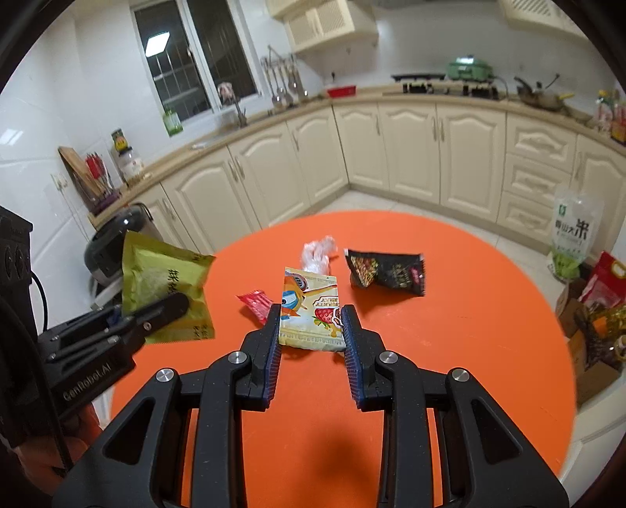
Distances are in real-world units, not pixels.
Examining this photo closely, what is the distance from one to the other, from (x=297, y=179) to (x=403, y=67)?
1282 mm

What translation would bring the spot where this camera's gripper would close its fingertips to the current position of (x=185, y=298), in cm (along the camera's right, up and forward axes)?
(-8.2, 0.7, 1.1)

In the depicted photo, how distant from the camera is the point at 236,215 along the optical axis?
1425mm

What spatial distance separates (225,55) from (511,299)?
7.892 feet

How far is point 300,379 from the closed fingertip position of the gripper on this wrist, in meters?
0.111

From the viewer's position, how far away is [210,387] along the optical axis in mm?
63

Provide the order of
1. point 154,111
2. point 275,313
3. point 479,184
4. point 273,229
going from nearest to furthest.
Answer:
1. point 275,313
2. point 273,229
3. point 479,184
4. point 154,111

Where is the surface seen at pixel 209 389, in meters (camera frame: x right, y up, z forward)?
(-0.031, -0.042, 0.062)

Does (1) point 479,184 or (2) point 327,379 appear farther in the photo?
(1) point 479,184

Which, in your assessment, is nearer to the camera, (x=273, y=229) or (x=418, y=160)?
(x=273, y=229)

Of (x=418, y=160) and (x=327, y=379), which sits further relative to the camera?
(x=418, y=160)

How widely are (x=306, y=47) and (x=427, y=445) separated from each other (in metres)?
2.432

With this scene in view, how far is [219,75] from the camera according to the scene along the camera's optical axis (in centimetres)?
155.0

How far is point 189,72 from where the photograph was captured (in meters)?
1.419

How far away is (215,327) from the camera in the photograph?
27.8 cm

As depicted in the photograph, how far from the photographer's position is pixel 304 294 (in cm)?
12.5

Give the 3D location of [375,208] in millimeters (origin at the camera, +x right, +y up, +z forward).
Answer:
(481, 335, 1709)

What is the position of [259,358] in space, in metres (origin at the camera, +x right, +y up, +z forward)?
(-0.019, -0.038, 0.082)

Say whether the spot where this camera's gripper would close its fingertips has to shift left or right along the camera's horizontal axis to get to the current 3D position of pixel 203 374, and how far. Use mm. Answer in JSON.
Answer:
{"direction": "left", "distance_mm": 40}

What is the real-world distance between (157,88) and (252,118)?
0.905 meters

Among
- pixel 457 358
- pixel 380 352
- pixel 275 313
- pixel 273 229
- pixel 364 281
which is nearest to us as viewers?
pixel 380 352

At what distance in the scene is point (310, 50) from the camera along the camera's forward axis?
165.2 cm

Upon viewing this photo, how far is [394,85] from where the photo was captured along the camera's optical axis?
4.747ft

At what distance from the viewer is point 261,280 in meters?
0.327

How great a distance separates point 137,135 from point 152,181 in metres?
0.719

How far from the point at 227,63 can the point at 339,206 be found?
1.632 meters

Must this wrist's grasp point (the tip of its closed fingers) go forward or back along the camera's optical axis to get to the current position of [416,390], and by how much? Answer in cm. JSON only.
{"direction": "back", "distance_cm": 6.7}
